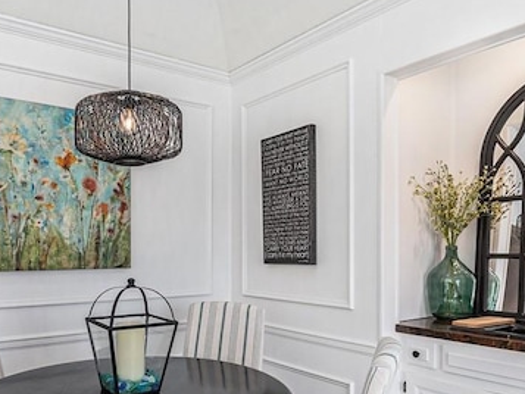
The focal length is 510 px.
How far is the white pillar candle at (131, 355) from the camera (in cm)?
186.3
